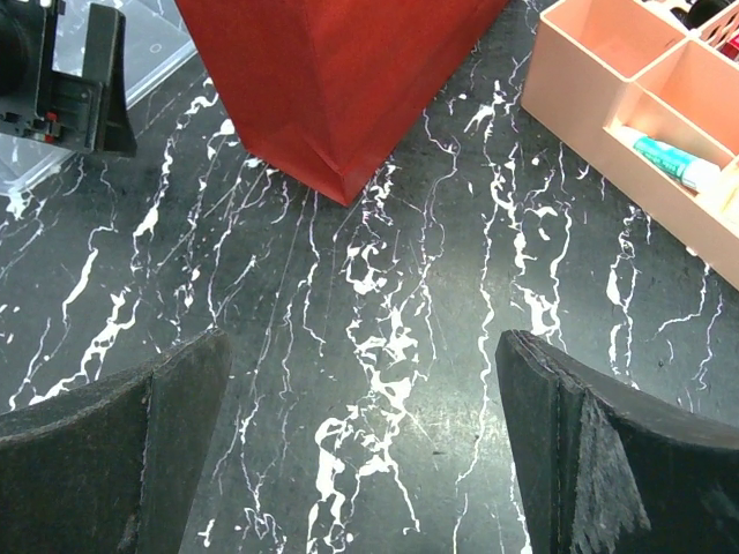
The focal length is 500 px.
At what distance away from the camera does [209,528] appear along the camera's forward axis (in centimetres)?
32.0

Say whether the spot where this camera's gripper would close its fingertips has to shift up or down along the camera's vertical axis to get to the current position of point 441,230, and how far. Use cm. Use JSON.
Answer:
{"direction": "up", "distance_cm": 5.5}

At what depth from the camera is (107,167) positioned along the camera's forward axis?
446 mm

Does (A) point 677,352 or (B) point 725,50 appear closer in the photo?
(A) point 677,352

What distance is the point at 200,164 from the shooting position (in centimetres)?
43.7

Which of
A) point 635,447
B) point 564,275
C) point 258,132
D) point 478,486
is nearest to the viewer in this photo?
point 635,447

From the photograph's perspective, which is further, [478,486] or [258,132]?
[258,132]

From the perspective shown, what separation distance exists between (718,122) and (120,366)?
0.47m

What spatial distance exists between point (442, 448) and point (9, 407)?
1.017ft

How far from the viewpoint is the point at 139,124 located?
464 millimetres

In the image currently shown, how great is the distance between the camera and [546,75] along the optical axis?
37.9cm

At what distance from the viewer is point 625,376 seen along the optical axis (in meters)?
0.33

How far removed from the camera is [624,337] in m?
0.34

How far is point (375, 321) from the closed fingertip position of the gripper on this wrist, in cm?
21.6

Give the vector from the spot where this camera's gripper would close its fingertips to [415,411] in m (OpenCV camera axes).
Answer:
(0.033, 0.072, 0.187)

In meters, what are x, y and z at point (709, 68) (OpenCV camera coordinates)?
(0.231, -0.142, 0.329)

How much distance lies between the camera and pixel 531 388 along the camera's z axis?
11.5 centimetres

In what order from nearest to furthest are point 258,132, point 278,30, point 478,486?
1. point 278,30
2. point 478,486
3. point 258,132

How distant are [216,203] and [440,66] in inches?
8.54

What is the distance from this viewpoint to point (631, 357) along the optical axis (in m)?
0.34

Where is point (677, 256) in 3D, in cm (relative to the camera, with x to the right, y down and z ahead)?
(22.8, -1.5, 36.0)

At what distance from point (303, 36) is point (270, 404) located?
0.762 feet

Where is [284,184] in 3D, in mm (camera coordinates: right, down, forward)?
(-70, -77, 421)

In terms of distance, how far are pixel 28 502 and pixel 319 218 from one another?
0.35m

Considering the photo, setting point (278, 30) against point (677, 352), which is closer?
point (278, 30)

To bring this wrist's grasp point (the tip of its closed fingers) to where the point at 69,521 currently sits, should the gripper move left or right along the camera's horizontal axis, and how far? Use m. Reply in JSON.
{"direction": "left", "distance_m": 0.042}

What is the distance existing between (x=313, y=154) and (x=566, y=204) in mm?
199
